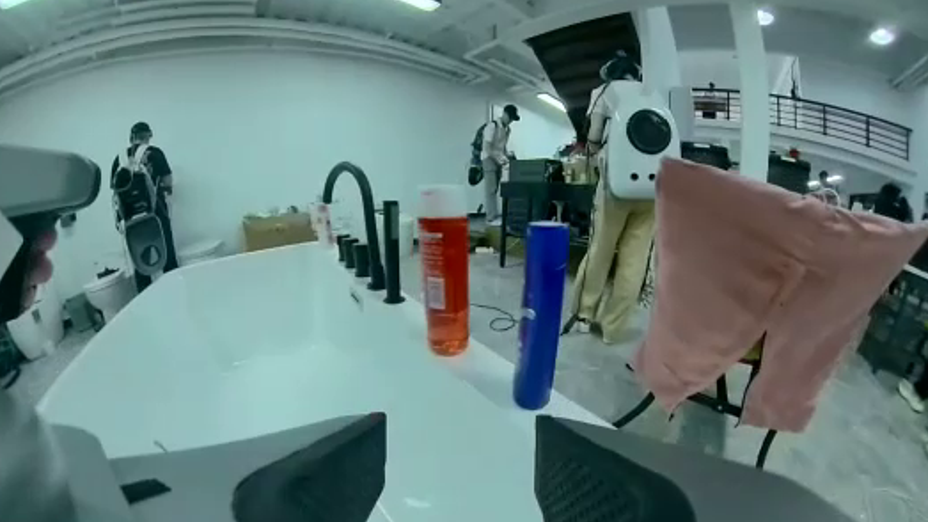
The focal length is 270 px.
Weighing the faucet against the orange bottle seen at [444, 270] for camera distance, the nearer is the orange bottle.
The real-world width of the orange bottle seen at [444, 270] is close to 57 mm.
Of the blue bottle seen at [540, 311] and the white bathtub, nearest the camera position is the blue bottle.
